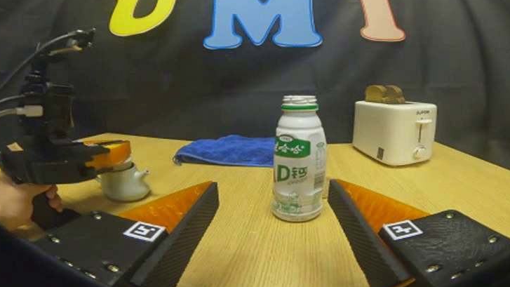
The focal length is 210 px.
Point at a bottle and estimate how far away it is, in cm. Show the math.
Pixel: (301, 144)
Endpoints: (273, 157), (325, 159)
Apparent size = √((325 - 273)² + (159 - 157)²) = 52 px
Real size ≈ 5.9 cm
Distance from the camera = focal length · real size / apparent size = 210 · 5.9 / 52 = 23.8 cm
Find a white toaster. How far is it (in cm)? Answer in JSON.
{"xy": [394, 128], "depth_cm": 37.5}
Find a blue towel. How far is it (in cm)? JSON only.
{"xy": [241, 151], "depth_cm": 48.2}
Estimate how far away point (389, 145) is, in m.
0.385
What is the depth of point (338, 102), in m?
0.603
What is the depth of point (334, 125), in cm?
61.6
